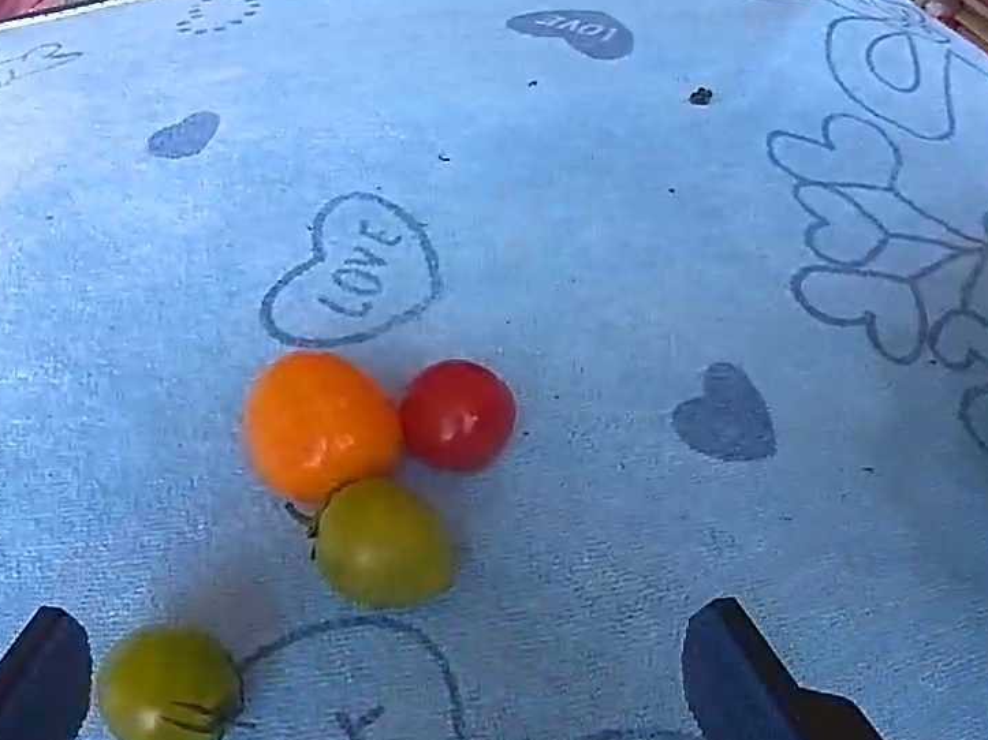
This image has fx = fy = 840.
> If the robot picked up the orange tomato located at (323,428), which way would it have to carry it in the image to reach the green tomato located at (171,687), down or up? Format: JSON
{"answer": "down"}
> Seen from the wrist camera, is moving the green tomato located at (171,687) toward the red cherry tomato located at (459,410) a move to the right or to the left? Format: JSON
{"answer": "right"}
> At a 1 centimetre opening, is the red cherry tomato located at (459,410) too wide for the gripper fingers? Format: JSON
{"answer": true}
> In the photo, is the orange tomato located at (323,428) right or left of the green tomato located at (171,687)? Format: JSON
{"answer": "right"}
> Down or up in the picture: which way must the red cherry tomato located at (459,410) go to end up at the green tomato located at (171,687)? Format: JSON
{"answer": "down"}
